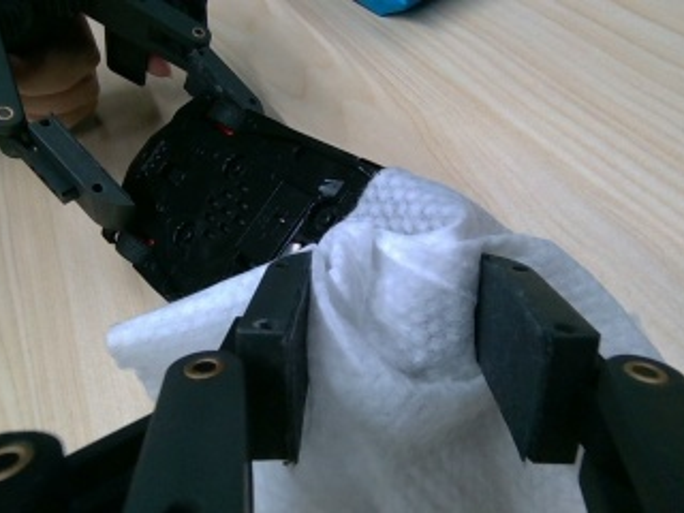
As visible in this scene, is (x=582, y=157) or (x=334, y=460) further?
(x=582, y=157)

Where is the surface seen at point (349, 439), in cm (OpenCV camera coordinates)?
(0.1, 3.3, 8.4)

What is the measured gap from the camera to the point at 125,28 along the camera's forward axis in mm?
185

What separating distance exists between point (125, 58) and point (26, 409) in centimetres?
14.9

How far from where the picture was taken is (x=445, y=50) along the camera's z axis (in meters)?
0.210

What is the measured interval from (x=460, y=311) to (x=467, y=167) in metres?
0.094

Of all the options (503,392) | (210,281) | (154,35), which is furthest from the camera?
(154,35)

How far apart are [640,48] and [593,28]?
22mm

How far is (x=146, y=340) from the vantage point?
0.369 feet

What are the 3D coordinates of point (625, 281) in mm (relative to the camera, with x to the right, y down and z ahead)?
(82, 7, 132)

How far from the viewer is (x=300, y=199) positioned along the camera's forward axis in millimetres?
143

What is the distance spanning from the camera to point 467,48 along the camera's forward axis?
0.679 feet

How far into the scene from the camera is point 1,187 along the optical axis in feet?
0.808

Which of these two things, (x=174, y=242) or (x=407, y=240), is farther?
(x=174, y=242)

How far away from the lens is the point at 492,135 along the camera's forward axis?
0.576 feet

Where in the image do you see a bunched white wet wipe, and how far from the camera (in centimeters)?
[411, 266], 9.2 centimeters

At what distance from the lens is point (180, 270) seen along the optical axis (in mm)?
153

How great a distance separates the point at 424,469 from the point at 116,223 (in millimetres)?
124
